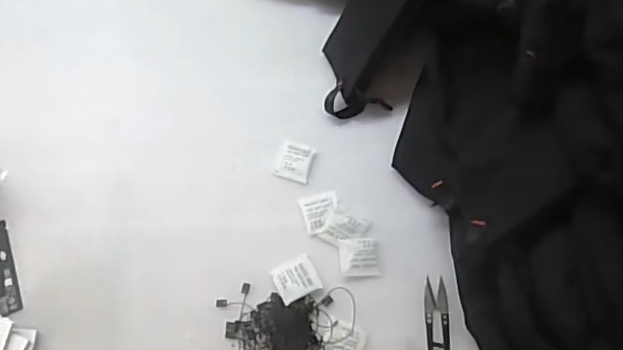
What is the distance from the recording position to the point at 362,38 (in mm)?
620

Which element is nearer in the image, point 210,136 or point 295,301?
point 295,301

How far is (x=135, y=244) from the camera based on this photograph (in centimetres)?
59.3

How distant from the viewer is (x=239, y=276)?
589mm

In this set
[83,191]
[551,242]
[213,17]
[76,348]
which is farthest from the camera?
[213,17]

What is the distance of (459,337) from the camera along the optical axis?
22.15 inches

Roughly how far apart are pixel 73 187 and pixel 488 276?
16.93 inches

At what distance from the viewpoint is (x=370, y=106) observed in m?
0.648

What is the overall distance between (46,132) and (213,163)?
19.5 cm

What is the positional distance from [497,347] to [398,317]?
94mm

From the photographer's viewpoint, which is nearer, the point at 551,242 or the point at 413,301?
the point at 551,242

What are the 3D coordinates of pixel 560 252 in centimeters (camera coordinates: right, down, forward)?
(20.4, 6.3, 48.7)

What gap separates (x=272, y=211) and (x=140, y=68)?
0.794 ft

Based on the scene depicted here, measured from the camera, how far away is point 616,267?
45.4 centimetres

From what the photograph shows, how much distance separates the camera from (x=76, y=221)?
60.3cm

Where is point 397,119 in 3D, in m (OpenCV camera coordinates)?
(0.094, -0.061, 0.639)

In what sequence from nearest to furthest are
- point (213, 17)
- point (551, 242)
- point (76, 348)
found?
point (551, 242)
point (76, 348)
point (213, 17)

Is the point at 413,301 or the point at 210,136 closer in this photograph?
the point at 413,301

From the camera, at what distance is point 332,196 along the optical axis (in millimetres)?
615

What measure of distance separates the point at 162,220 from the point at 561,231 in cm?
37.9

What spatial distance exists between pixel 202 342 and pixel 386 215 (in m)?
0.221

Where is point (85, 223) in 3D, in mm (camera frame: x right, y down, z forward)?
(-234, 50, 601)

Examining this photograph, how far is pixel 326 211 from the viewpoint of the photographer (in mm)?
608
